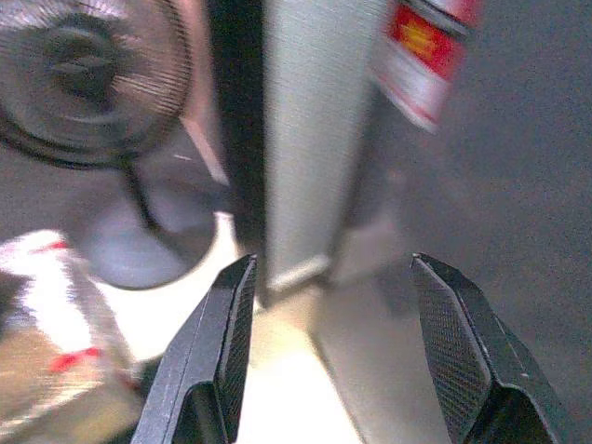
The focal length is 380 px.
camera-nearest of the spot at pixel <52, 44> and the spot at pixel <150, 270> = The spot at pixel <52, 44>.
distance the spot at pixel <108, 353> to the spot at pixel <150, 270> = 34 centimeters.
the spot at pixel <52, 44> to the spot at pixel <291, 80> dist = 38 centimeters.
the spot at pixel <108, 353> depth from viewpoint = 53 centimeters.
measured depth of the spot at pixel <76, 370> = 51 centimeters.
far object the spot at pixel <291, 80> vs the spot at pixel <124, 59> = The spot at pixel <124, 59>.
